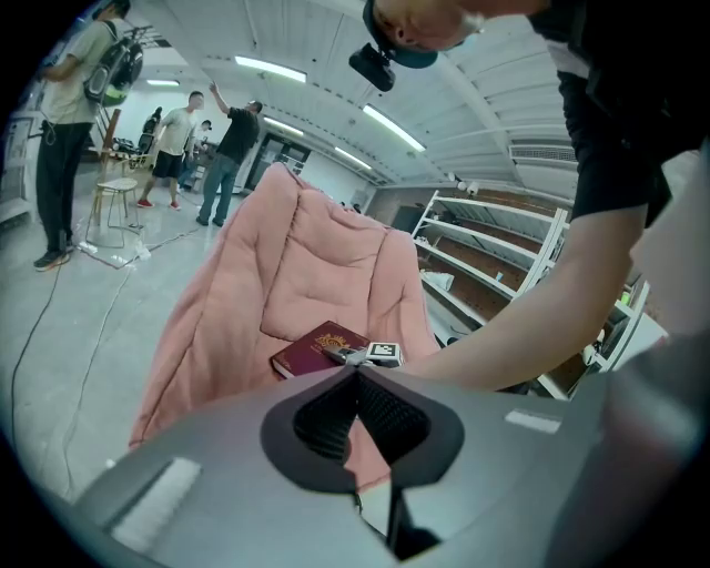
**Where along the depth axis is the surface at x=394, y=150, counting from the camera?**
Approximately 11.6 feet.

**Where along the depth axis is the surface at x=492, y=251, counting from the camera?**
Approximately 6.3 feet.

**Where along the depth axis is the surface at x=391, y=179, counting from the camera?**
Approximately 16.4 feet.

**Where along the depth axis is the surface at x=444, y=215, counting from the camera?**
Approximately 7.9 feet.

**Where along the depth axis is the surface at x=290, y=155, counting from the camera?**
Approximately 15.3 feet.

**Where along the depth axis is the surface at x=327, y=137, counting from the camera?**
Approximately 13.3 feet.

